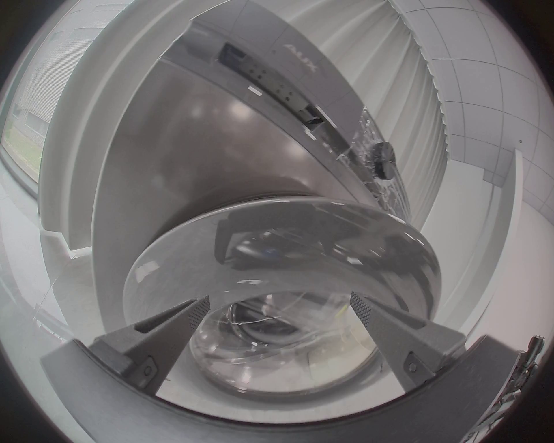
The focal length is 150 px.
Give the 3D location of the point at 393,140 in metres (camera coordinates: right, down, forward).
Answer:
(0.809, -0.555, 0.789)

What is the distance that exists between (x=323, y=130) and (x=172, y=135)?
0.149 metres

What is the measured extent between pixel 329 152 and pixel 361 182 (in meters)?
0.075

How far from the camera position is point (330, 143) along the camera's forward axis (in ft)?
0.507

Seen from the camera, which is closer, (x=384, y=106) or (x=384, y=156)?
(x=384, y=156)

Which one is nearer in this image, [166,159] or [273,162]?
[166,159]

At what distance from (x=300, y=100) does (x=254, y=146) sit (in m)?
0.066

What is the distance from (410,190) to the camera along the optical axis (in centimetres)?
107.4

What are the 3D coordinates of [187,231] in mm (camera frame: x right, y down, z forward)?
(-71, 9, 111)

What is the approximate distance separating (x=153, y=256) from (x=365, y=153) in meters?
0.271

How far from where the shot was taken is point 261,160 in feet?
0.458

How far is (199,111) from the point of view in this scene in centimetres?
10.1

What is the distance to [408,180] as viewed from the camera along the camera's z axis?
3.301 feet

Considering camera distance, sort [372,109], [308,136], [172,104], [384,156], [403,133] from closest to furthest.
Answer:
[172,104], [308,136], [384,156], [372,109], [403,133]

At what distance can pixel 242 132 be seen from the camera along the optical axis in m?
0.122

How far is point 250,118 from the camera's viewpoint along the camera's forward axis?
0.118m

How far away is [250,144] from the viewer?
12.9cm

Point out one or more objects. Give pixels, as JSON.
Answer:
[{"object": "white panelled ceiling", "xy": [495, 74]}]
